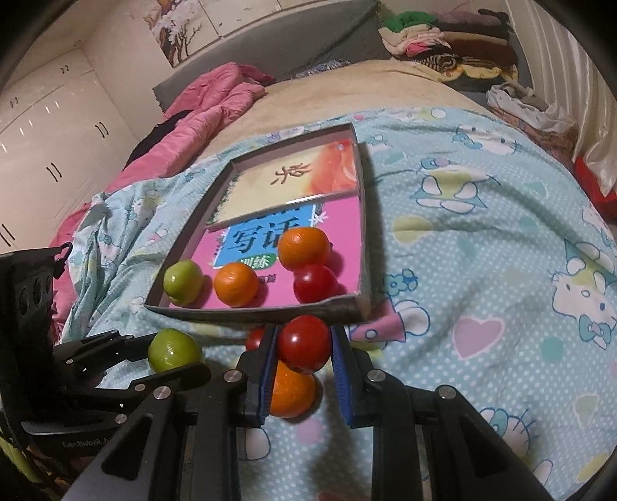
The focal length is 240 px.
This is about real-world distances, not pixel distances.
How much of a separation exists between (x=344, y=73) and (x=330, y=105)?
70.9 cm

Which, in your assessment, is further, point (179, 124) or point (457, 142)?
point (179, 124)

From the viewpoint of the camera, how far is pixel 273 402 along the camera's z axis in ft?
0.421

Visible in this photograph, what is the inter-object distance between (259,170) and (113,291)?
331 mm

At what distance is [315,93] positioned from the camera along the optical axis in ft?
2.272

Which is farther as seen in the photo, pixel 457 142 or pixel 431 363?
pixel 457 142

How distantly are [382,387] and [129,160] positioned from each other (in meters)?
1.744

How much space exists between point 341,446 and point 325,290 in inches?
3.99

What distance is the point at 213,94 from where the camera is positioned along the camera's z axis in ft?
3.781

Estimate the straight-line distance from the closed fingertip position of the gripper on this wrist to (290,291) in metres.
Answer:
0.065

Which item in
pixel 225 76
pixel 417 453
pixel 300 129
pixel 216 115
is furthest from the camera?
pixel 225 76

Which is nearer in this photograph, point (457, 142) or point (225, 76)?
point (457, 142)

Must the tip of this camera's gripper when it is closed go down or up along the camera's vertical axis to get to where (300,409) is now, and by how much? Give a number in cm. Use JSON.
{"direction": "down", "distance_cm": 5.1}

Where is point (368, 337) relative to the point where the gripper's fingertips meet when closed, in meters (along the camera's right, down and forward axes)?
(0.037, 0.005, 0.009)

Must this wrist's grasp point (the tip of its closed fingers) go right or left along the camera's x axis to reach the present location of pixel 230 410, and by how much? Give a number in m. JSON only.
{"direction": "left", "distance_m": 0.025}

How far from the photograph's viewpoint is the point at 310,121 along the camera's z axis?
0.464 m

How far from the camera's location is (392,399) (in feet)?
0.214

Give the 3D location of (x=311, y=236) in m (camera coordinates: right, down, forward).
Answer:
(0.004, -0.024, 0.171)

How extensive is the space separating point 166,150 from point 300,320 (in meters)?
0.748

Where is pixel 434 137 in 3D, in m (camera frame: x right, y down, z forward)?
(0.186, -0.194, 0.267)

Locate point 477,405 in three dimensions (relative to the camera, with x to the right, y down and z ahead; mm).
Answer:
(102, 81, 96)

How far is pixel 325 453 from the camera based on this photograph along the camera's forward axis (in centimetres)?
11.3

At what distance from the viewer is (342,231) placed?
8.32 inches

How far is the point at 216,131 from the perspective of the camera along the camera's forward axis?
0.787 meters

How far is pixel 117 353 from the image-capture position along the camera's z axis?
0.451 ft

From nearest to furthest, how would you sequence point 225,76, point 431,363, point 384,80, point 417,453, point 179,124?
1. point 417,453
2. point 431,363
3. point 384,80
4. point 179,124
5. point 225,76
